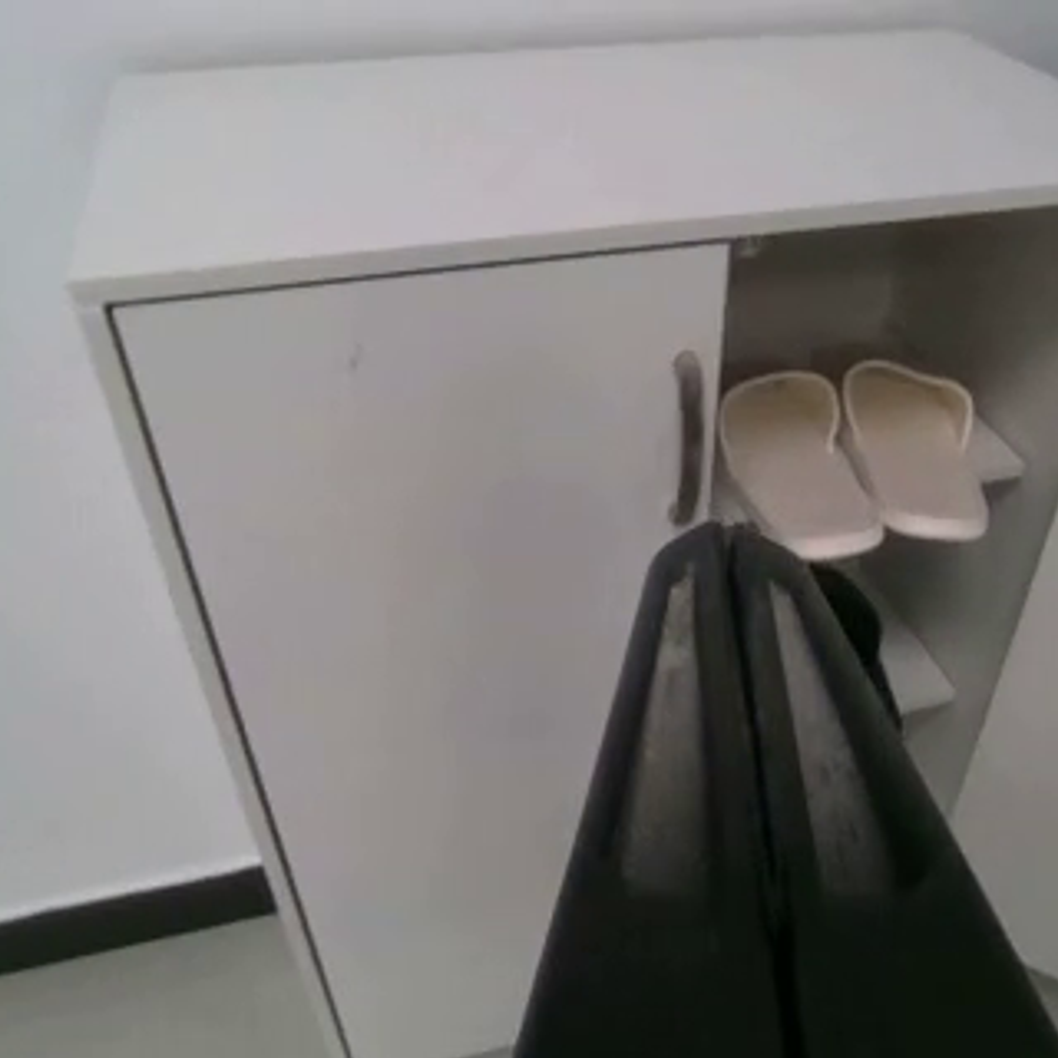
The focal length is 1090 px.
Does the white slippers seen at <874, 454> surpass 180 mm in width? no
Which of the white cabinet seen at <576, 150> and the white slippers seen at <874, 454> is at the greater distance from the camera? the white slippers
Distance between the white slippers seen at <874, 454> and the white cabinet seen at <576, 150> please 240 mm
